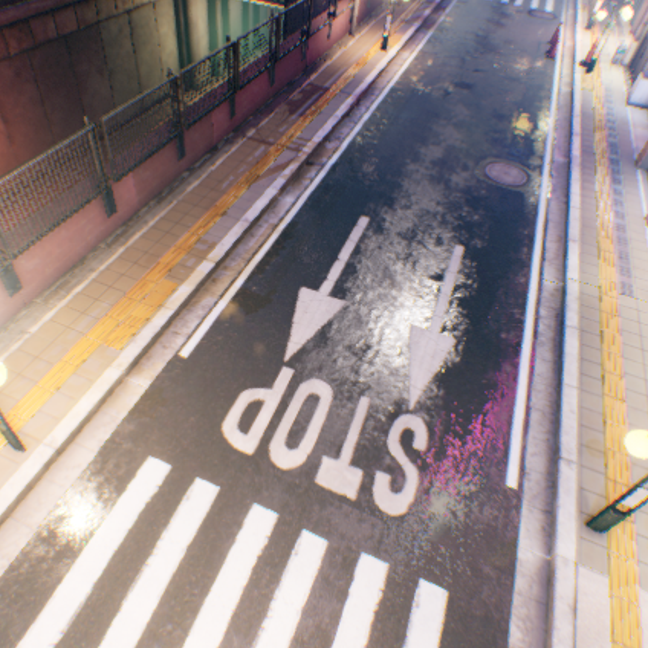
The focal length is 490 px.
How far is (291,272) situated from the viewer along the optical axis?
9.32 m

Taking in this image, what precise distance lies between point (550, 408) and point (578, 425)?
0.48m

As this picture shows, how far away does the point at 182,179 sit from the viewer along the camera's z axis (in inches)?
417

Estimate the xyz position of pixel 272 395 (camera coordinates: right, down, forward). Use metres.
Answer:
(-0.79, 1.06, 7.44)

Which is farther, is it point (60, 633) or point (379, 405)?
point (379, 405)

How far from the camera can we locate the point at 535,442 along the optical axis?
7.40 m

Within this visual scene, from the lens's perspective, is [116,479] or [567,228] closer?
[116,479]

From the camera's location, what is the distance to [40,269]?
7708mm

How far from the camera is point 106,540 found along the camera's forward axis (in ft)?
19.1

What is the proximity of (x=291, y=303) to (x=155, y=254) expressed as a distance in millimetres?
2712

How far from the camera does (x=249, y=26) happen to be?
3019cm

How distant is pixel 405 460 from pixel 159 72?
25315 mm

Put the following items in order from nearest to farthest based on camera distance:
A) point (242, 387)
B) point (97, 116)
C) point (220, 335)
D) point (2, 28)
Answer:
point (242, 387) → point (220, 335) → point (2, 28) → point (97, 116)

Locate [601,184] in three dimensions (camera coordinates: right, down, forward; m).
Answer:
(6.95, -3.54, 12.45)

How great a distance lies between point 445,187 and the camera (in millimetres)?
11994

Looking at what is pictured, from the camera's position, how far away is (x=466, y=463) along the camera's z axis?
7056 mm

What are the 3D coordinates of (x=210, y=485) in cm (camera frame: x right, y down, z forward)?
(-150, 209, 641)

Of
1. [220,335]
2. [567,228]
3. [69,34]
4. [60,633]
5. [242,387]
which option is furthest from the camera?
[69,34]

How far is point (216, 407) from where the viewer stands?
718cm

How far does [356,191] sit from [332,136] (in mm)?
2646

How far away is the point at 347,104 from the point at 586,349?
965 centimetres

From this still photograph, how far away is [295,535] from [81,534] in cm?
256
